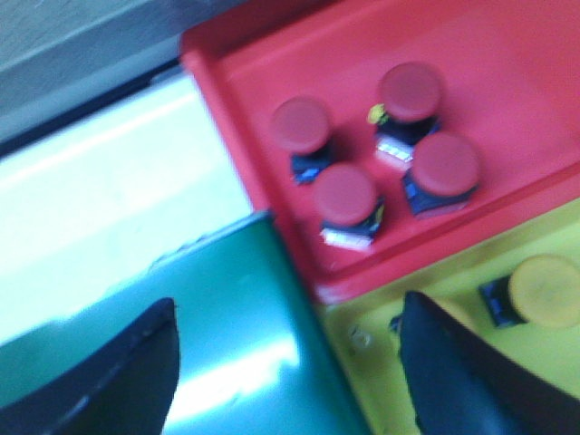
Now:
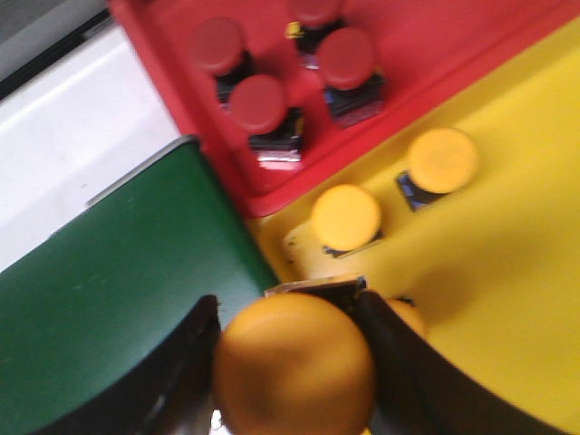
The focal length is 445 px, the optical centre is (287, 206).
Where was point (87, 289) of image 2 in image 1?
hidden
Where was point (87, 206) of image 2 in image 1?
[147, 271]
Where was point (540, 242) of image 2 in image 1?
out of view
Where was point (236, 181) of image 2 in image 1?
[303, 261]
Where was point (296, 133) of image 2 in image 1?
[375, 223]
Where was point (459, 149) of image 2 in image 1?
[573, 286]
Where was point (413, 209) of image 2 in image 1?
[496, 325]
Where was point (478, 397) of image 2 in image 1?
on the gripper
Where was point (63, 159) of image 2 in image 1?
[120, 199]
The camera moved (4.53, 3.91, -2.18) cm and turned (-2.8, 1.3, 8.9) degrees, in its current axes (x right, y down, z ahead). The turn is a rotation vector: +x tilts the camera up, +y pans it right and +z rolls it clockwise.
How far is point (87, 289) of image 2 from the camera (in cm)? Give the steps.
Match in image 1: hidden, so can't triangulate
Depth by eye ≈ 28.1 cm
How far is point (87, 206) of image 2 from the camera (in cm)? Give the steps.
Match in image 1: (147, 271)
Lens distortion: small
Without the rotation = (147, 271) rotated by (2.8, -1.3, -8.9) degrees = (147, 271)
Shift in y = 271 - 206 = 65 px
Pixels from centre = 271 - 206 = 65 px
Depth = (focal length * move down - pixels from centre * move ahead) / shift = (445 * 3.91 - 65 * (-2.18)) / 65 = (1739.95 - (-141.7)) / 65 = 1881.65 / 65 = 28.9 cm
